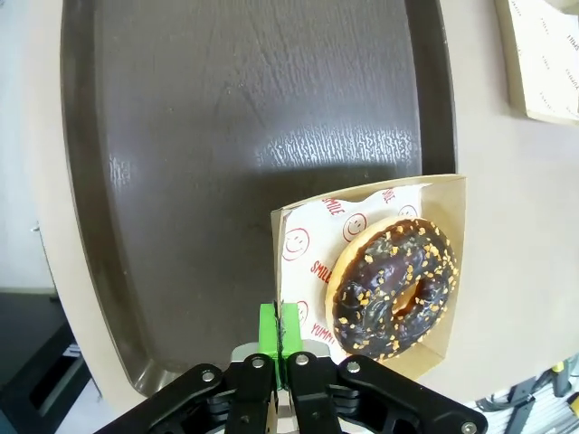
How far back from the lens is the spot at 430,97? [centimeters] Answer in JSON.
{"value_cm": 22.3}
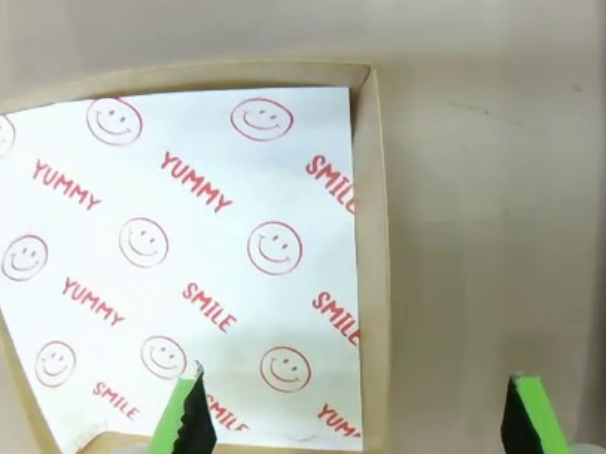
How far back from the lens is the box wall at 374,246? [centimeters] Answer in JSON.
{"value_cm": 16.0}
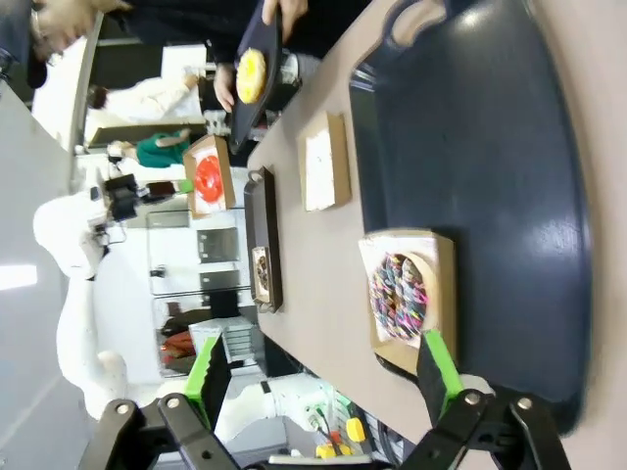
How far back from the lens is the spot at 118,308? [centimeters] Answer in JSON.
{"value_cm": 357.3}
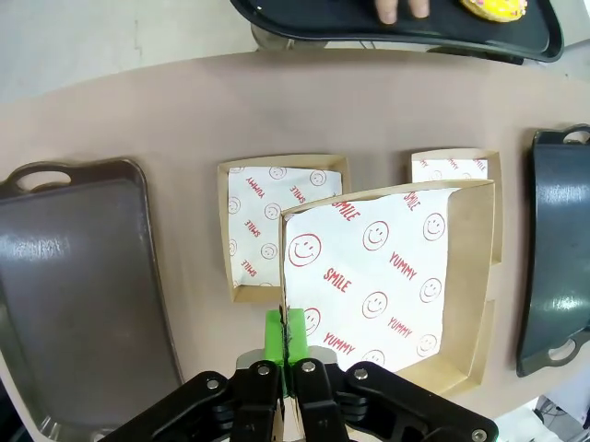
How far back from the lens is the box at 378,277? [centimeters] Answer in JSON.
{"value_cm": 17.7}
